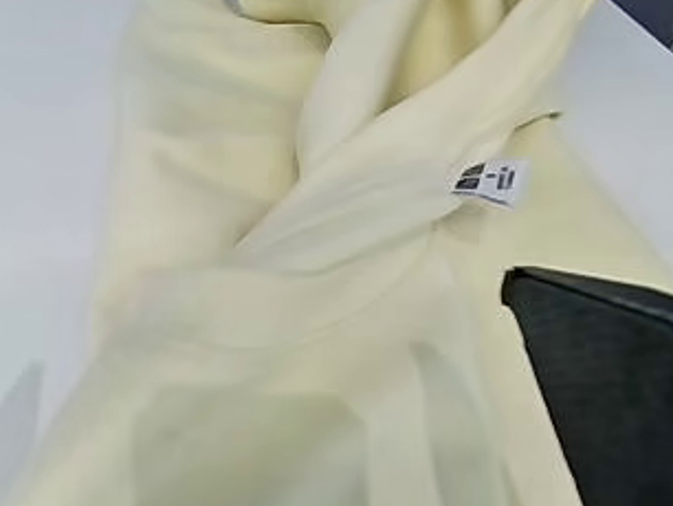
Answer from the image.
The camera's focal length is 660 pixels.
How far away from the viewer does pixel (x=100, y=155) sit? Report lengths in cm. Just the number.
22.7
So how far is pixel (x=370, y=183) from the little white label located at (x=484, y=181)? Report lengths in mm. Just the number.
28
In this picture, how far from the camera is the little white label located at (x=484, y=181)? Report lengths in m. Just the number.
0.170
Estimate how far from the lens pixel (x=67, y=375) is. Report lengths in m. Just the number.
0.163
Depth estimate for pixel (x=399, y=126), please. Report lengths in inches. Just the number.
7.3
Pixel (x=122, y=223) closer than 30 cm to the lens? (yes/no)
Yes.
